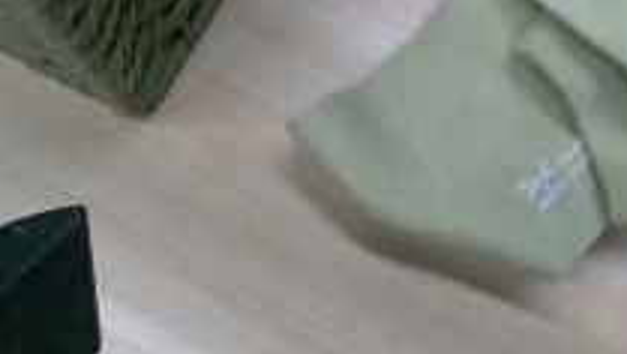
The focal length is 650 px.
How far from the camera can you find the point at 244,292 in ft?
0.607

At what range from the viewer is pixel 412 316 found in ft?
0.593

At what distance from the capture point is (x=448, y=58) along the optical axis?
19.1 cm

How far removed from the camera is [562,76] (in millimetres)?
175

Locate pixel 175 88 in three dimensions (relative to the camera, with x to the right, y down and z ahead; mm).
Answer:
(-41, -27, 200)

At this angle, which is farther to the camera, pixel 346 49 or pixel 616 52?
pixel 346 49

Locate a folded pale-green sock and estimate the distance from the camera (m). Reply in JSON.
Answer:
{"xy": [592, 82], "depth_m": 0.172}

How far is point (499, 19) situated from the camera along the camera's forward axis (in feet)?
0.616

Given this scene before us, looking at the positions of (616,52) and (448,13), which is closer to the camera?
(616,52)

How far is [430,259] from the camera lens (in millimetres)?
184

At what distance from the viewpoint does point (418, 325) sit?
0.180 metres

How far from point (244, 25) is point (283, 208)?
0.059 m

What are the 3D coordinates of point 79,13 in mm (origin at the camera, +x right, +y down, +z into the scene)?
(-50, -35, 143)

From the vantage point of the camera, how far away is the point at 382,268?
184mm

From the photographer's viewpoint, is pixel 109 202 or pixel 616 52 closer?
pixel 616 52

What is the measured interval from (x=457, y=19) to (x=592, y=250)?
0.078 m

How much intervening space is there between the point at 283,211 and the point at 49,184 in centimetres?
7.0

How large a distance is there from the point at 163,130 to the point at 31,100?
4.2 cm
